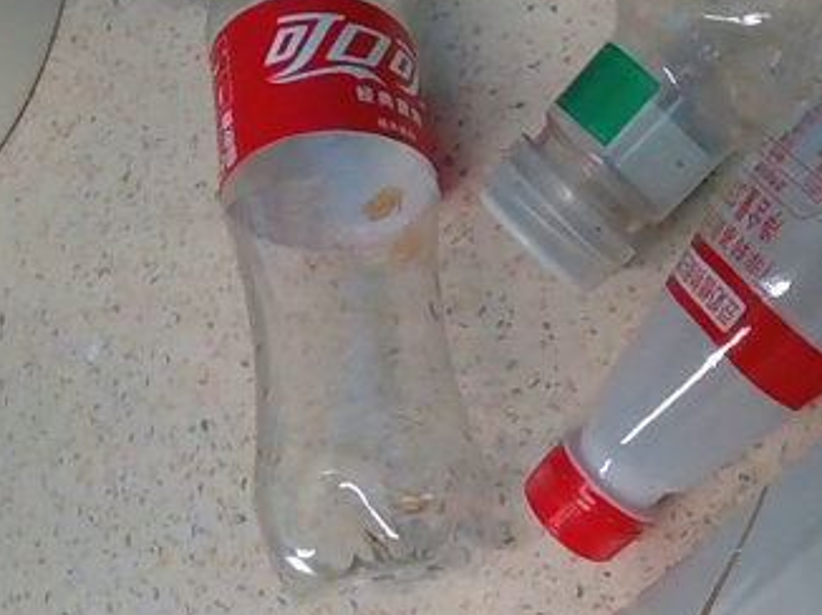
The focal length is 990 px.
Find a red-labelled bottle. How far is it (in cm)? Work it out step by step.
Pixel: (336, 220)
Edge pixels: (229, 227), (440, 187)
Span in the image = √((440 - 229)² + (227 - 187)²) = 215 px
Physical span ≈ 5.9 cm
Depth = focal length × physical span / span in the image = 990 × 5.9 / 215 = 27.2 cm
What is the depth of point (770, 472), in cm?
24.4
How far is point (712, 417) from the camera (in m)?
0.219
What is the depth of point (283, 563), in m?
0.245
